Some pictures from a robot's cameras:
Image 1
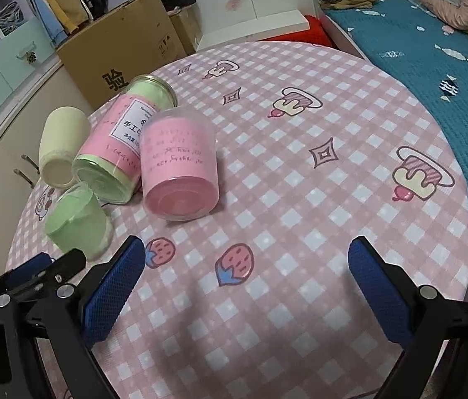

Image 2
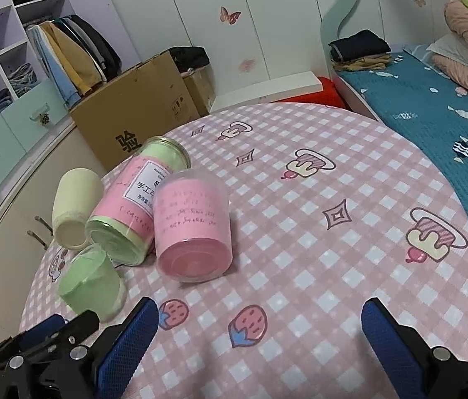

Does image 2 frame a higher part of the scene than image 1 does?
yes
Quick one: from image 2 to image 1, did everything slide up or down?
up
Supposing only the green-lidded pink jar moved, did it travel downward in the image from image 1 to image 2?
yes
